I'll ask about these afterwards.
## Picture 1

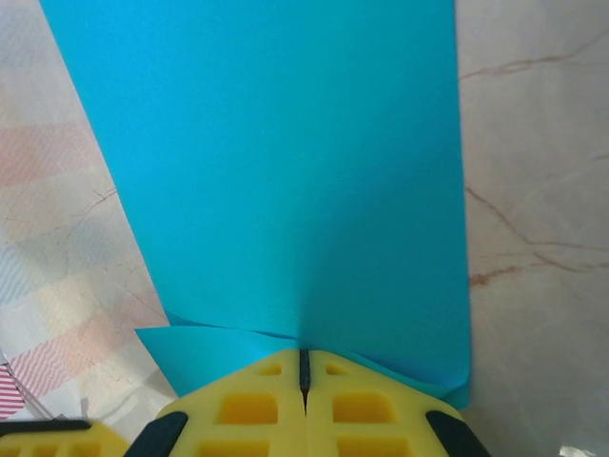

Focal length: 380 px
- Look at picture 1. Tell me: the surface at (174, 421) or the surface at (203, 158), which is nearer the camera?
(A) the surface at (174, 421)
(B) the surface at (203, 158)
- A
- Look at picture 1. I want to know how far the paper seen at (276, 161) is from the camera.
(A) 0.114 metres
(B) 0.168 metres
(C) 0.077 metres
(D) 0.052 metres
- C
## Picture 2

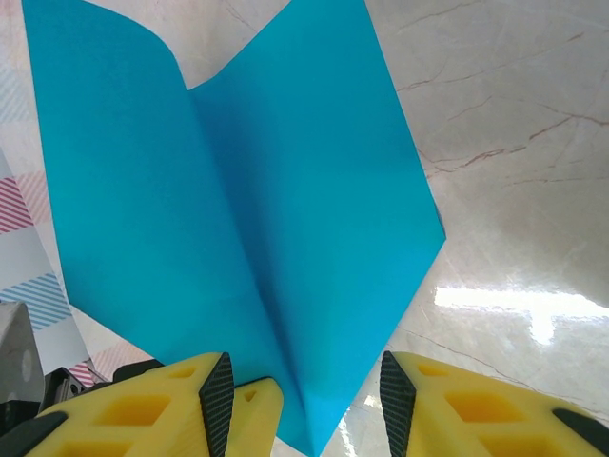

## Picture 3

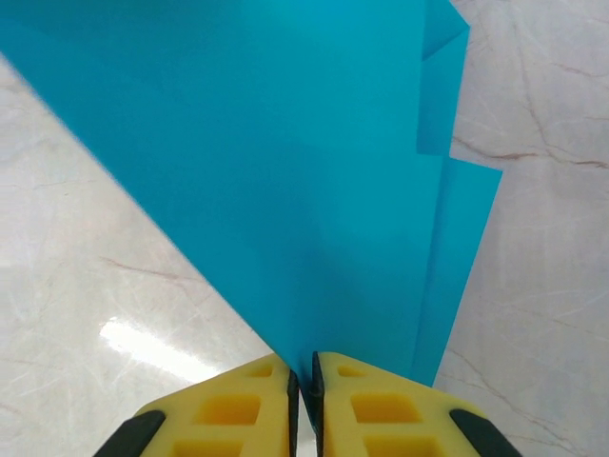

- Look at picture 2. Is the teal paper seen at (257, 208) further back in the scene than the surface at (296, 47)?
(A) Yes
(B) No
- A
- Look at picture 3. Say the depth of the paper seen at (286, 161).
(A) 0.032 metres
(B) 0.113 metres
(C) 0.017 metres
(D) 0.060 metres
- B
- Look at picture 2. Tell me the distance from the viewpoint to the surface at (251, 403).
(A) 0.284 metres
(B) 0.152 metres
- B
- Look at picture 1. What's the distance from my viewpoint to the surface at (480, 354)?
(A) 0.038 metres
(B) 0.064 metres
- B
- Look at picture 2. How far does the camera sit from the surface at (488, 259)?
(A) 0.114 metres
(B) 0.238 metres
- A
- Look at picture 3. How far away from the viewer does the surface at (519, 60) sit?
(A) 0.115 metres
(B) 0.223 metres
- A
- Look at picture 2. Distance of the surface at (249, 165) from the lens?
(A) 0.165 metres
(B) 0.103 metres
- A
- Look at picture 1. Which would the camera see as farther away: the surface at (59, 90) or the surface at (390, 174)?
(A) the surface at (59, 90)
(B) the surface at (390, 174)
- A
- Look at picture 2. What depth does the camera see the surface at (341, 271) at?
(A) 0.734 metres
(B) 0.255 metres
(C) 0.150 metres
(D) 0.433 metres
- C
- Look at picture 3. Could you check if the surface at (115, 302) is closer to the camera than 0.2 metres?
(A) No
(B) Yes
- B
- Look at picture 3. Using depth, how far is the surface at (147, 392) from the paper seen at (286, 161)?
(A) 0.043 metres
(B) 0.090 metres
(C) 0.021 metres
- B
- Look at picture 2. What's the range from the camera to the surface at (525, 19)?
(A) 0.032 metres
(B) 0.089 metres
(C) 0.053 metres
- B
